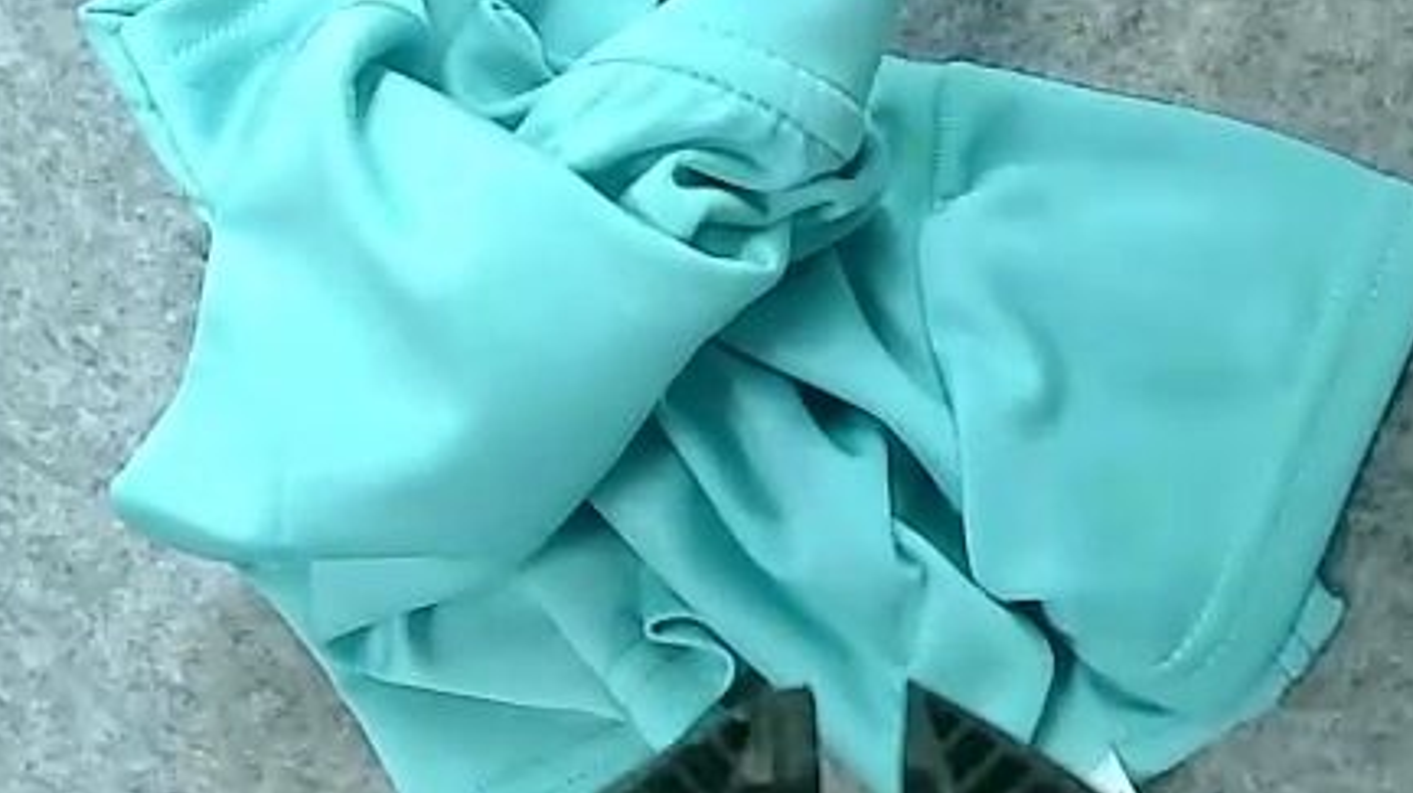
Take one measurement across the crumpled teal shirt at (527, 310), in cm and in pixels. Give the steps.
Real span ≈ 22.7 cm
Endpoints: (122, 93), (1270, 707)
Apparent span = sqrt((1270 - 122)^2 + (707 - 93)^2) = 1302 px
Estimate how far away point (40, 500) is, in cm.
29.8
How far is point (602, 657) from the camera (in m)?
0.265
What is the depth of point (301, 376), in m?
0.237
